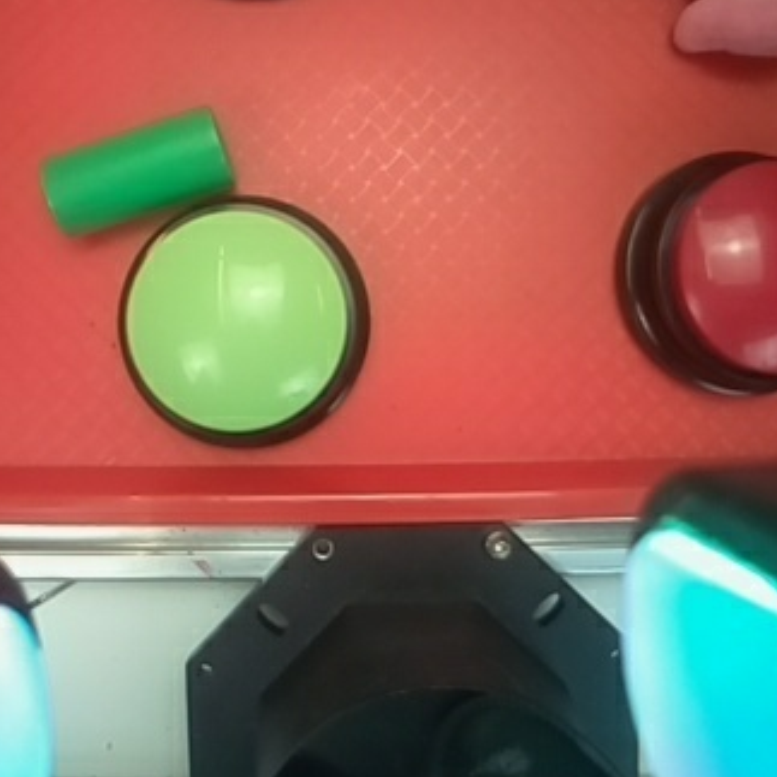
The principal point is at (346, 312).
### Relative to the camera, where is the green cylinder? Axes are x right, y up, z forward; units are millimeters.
-70, 46, 263

